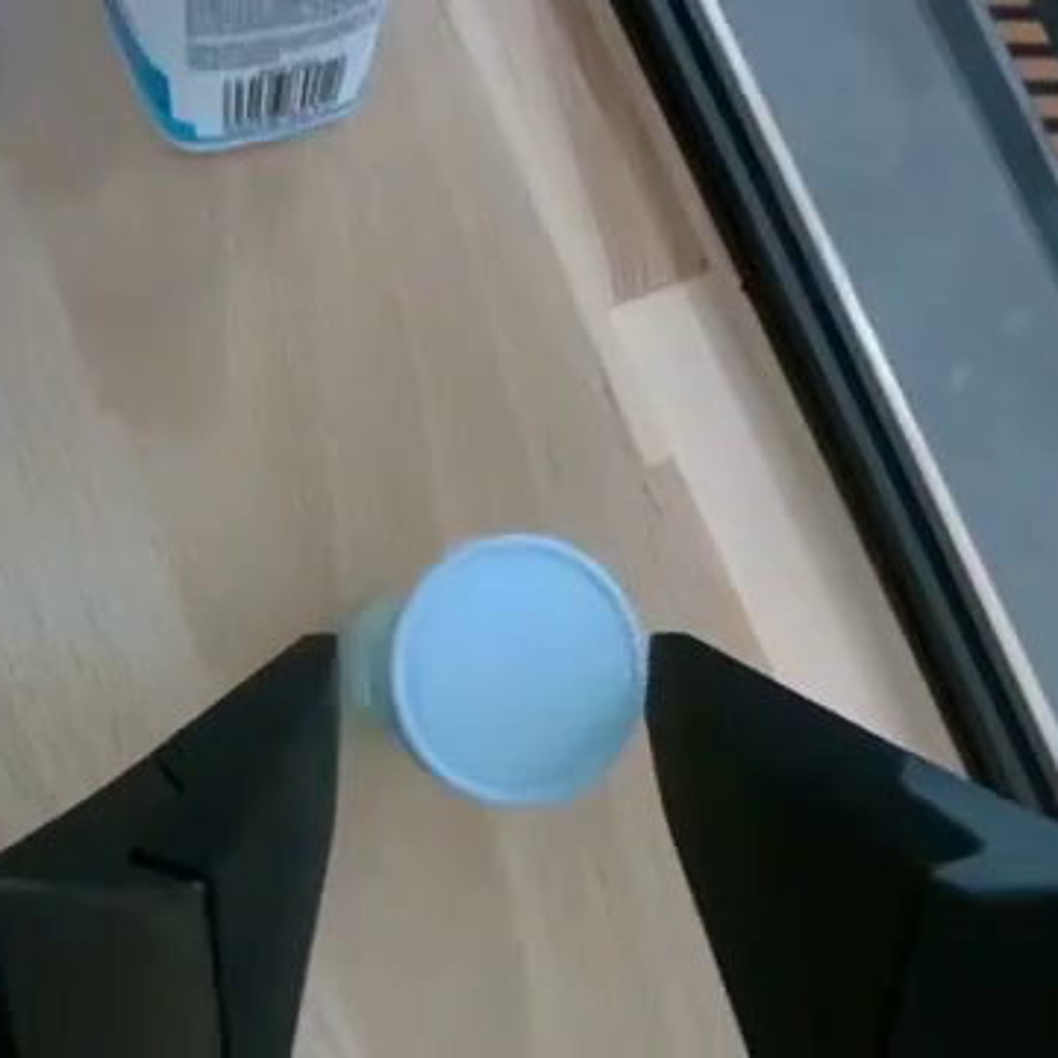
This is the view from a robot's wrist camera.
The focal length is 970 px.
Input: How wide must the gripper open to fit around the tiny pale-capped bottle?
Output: Best guess: 2.7 cm.
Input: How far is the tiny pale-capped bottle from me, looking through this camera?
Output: The camera is 9.8 cm from the tiny pale-capped bottle.
